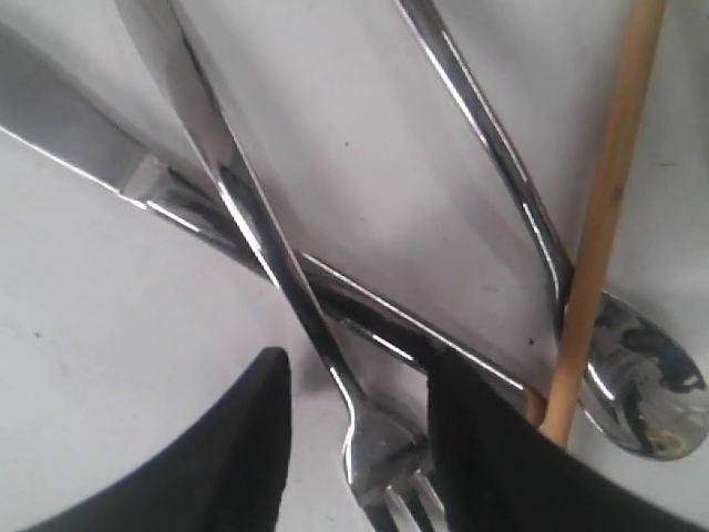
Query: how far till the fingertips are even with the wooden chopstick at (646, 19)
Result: The wooden chopstick at (646, 19): 34 mm.
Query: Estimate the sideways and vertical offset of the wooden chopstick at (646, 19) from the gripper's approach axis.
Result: You'd move 65 mm right and 75 mm up.
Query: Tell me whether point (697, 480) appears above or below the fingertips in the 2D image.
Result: Point (697, 480) appears below the fingertips in the 2D image.
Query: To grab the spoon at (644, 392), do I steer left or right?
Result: That's right.
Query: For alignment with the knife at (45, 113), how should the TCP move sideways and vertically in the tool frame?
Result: It needs 65 mm left and 57 mm up.
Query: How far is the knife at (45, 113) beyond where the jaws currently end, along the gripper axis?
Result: Estimated 15 mm.
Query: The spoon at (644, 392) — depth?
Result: 121 mm from the camera.
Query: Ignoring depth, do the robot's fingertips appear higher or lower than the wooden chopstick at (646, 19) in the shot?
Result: In the shot, the robot's fingertips appear lower than the wooden chopstick at (646, 19).
